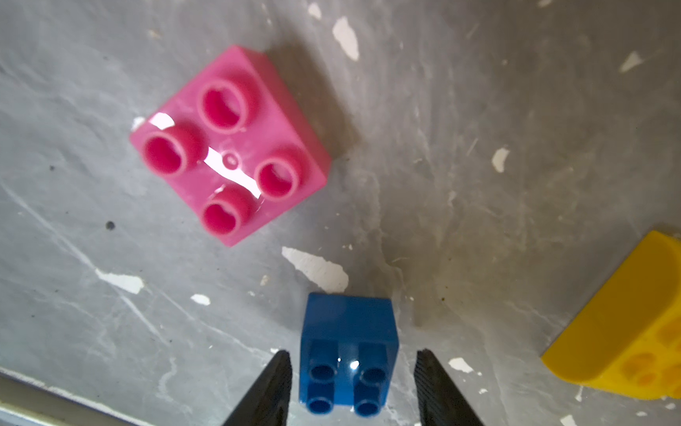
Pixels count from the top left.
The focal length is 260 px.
Need the closer of the loose pink brick seen at (230, 144) and pixel (113, 295) to the camera.
loose pink brick seen at (230, 144)

So how far away from us is the blue lego brick seen at (349, 356) in this picture, in centimeters? Leave out the unit.
8.8

Looking at this photo, what's the depth of pixel (126, 188), in centimeters? Leave out the unit.
8.6

